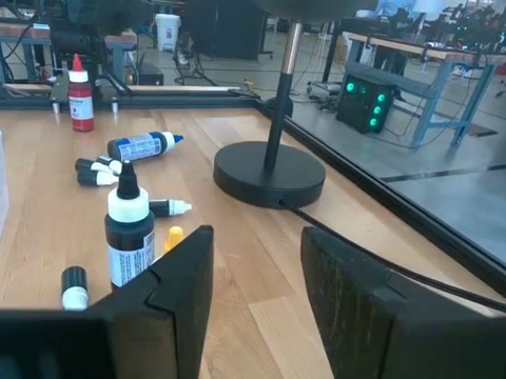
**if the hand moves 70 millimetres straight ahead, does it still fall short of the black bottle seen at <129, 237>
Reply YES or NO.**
YES

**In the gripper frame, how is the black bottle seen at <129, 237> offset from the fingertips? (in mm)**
74 millimetres to the left; 55 millimetres down; 109 millimetres forward

